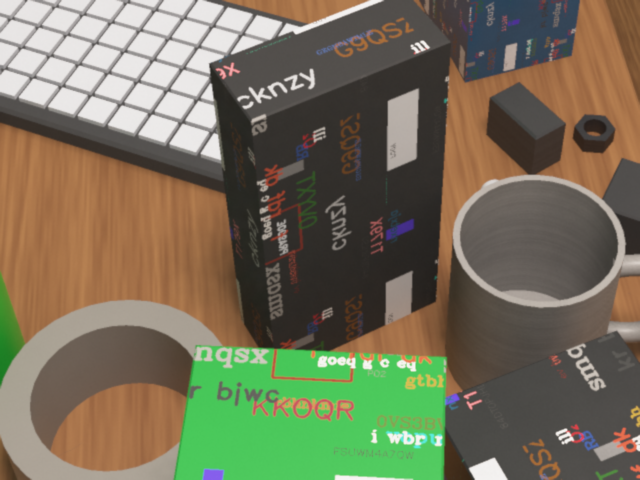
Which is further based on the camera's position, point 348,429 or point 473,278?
point 473,278

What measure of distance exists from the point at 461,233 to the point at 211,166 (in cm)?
17.3

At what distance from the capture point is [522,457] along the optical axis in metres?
0.530

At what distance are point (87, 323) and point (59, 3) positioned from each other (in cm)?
26.4

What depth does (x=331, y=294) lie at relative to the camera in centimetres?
64.2

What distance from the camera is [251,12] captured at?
81.5 cm

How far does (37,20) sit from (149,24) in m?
0.067

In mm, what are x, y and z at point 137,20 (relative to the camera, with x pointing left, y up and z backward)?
(107, 129, -809)

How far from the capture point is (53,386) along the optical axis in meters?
0.634

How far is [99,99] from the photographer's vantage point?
2.522ft

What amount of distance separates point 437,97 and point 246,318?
0.164 metres

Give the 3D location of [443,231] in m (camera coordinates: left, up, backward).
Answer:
(-0.065, 0.004, -0.723)

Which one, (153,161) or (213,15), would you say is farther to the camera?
(213,15)

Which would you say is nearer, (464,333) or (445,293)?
(464,333)

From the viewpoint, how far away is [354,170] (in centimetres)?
58.5

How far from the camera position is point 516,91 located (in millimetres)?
743

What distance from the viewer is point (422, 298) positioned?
685 mm
